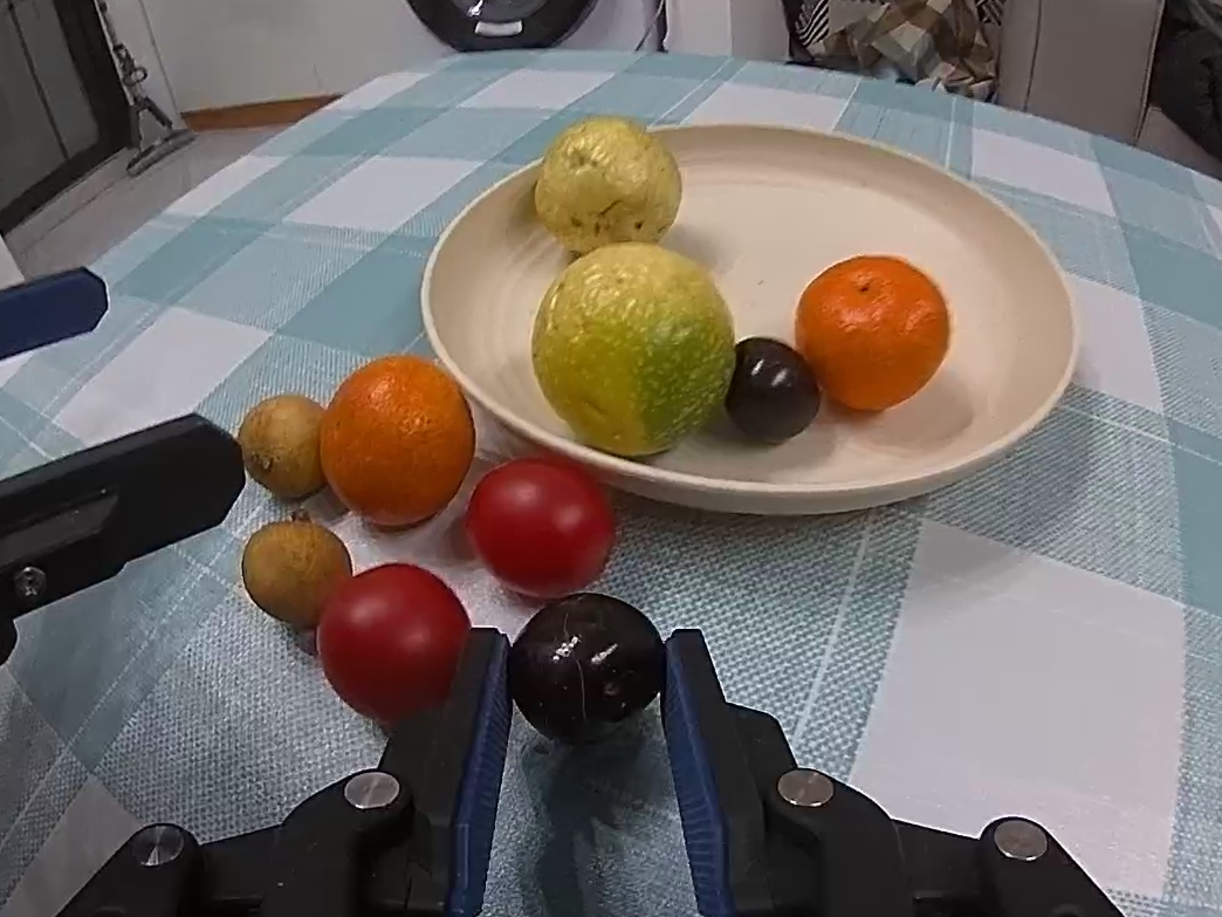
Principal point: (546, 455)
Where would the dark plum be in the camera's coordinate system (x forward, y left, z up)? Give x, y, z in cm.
(11.2, -0.1, -3.0)
